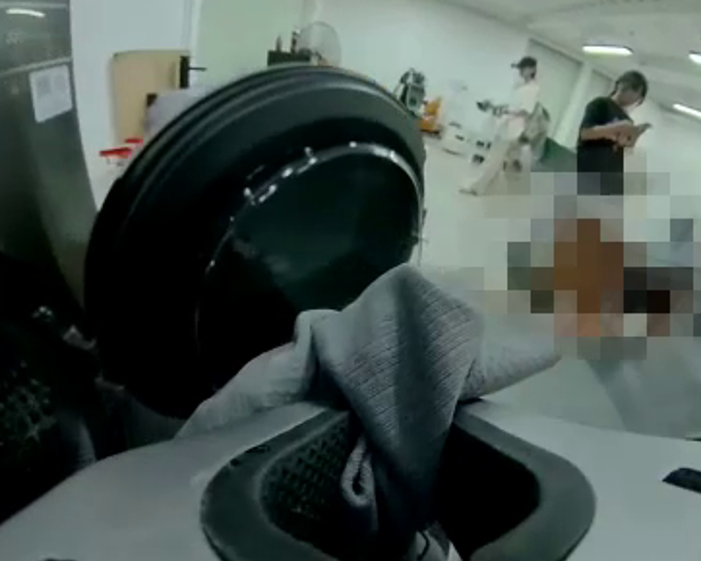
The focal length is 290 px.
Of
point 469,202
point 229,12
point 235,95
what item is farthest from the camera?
point 469,202

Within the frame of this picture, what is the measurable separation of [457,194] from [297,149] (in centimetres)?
306.4

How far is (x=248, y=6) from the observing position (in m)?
2.04

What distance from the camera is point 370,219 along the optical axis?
0.34m

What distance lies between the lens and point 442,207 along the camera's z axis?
254.6 centimetres

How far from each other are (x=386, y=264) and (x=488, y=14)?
251.41 inches

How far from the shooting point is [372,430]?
87 millimetres

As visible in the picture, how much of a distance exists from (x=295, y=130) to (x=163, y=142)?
97 millimetres

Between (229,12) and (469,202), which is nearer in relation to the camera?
(229,12)

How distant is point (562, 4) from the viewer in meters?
2.52

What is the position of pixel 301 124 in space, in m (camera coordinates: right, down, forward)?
(-0.041, -0.123, 0.213)

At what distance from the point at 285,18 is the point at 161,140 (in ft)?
14.79

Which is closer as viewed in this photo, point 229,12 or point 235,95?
point 235,95

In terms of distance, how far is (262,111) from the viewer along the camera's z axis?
7.46 inches

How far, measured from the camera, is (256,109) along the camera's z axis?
0.19 m

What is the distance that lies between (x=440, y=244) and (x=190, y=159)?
1965 mm

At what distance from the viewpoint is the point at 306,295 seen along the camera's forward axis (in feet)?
1.06

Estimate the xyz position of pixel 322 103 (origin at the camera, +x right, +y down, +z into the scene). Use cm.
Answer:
(-2.6, -14.5, 21.6)

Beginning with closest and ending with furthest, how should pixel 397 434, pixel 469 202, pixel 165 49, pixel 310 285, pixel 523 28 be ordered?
pixel 397 434 < pixel 310 285 < pixel 165 49 < pixel 469 202 < pixel 523 28

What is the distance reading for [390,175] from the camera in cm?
31.3

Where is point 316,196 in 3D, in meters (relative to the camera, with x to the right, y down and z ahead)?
(-0.031, -0.075, 0.253)

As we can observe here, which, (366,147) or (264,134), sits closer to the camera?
(264,134)

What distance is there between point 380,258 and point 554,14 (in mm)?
5713
